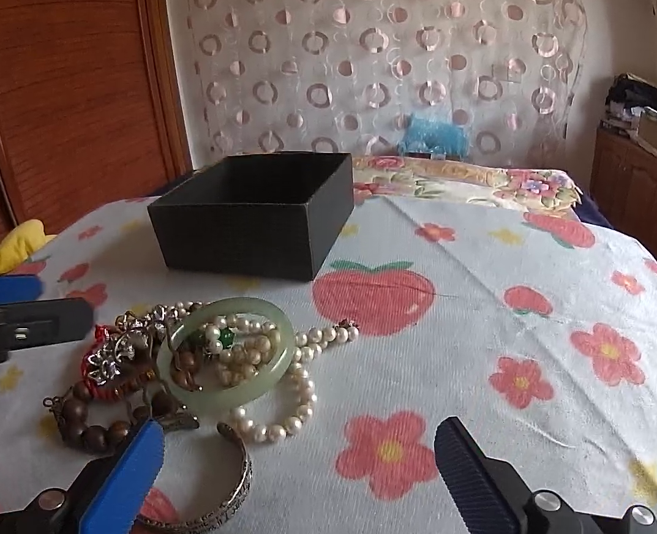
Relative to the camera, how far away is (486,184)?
4.074 ft

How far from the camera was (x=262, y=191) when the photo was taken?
0.359 metres

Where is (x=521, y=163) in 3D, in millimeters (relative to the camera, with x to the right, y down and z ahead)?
(1094, -615, 1891)

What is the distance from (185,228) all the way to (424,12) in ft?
6.686

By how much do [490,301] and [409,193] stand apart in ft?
3.287

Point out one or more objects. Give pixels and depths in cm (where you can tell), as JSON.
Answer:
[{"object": "silver bangle", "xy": [213, 501]}, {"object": "pearl string", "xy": [310, 399]}, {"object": "open black box", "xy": [256, 216], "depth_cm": 23.8}, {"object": "wooden wardrobe", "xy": [57, 63], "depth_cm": 74.7}, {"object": "pale green bangle", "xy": [225, 360]}, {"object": "dark wooden bead bracelet", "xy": [87, 432]}]

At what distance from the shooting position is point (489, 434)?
5.76 inches

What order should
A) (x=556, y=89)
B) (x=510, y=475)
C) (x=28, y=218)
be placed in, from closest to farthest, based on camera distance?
1. (x=510, y=475)
2. (x=28, y=218)
3. (x=556, y=89)

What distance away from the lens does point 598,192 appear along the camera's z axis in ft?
5.660

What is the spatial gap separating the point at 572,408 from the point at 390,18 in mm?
2118

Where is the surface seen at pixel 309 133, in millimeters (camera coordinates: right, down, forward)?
(-101, -797, 2142)

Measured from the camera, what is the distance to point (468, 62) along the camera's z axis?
1738 millimetres

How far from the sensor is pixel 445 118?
1944 mm

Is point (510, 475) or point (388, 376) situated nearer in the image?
point (510, 475)

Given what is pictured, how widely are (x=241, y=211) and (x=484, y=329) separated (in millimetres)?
166

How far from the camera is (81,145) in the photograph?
0.910 meters

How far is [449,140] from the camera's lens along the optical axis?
191.1cm

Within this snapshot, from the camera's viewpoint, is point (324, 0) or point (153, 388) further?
point (324, 0)
